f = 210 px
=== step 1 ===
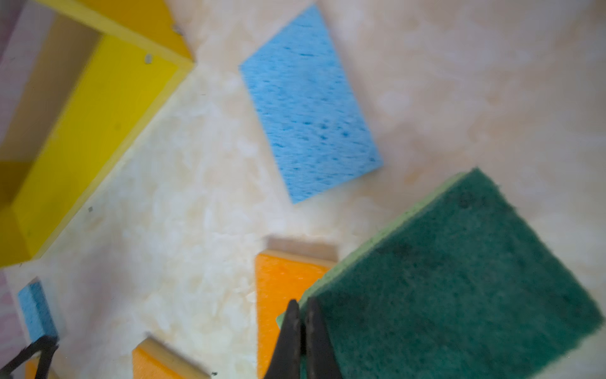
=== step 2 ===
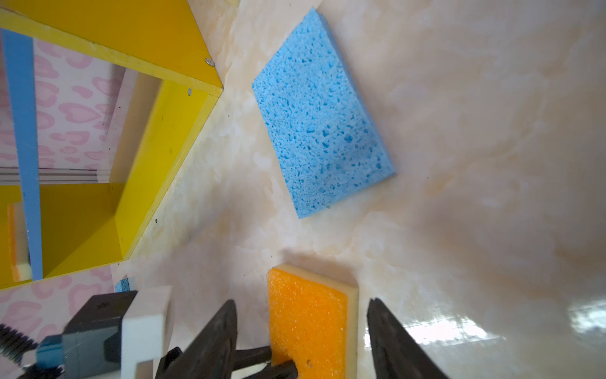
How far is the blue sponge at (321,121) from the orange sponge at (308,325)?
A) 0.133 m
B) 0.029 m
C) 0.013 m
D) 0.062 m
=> A
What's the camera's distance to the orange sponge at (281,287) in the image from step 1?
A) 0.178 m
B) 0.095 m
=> A
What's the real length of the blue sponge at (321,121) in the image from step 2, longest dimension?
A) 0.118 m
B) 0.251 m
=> A
